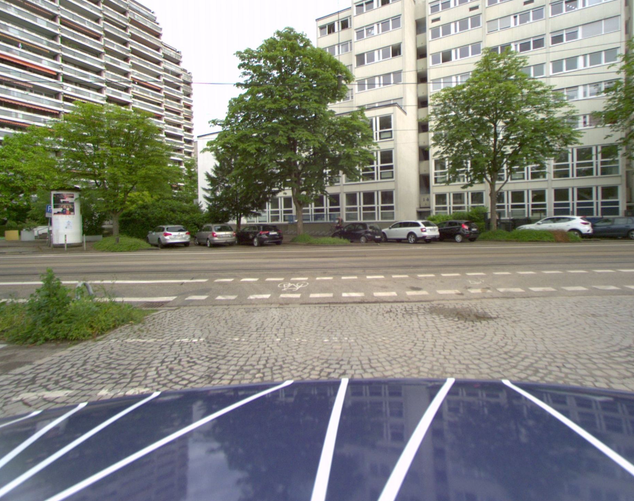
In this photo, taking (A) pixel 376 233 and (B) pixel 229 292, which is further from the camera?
(A) pixel 376 233

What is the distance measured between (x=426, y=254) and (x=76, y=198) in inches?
933

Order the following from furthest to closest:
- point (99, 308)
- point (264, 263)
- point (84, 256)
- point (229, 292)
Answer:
point (84, 256)
point (264, 263)
point (229, 292)
point (99, 308)

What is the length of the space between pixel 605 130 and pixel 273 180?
29679 mm

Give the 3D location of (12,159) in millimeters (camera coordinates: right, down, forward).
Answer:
(-31123, -9516, 34676)

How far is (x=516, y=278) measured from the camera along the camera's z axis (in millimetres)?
8378

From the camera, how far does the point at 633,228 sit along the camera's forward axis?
57.3ft

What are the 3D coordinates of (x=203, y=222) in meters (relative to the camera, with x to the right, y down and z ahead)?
(-9.48, -2.45, 27.43)

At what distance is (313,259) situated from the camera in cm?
1374

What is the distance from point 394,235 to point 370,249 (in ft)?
13.8

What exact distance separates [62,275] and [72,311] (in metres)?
8.31

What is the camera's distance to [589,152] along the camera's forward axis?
28.6 m

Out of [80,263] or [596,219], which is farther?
[596,219]

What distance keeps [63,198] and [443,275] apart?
25.0 m

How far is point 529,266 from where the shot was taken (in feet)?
32.9

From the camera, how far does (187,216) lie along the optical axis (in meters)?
29.5

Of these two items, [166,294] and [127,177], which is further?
[127,177]

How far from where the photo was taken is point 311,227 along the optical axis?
30.6 m

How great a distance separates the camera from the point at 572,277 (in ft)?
26.5

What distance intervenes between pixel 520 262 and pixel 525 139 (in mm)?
11687

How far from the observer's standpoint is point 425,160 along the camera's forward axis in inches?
1421

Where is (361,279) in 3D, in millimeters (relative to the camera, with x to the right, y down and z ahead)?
(1339, 827, 9125)

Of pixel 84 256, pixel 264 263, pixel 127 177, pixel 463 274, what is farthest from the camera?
pixel 127 177
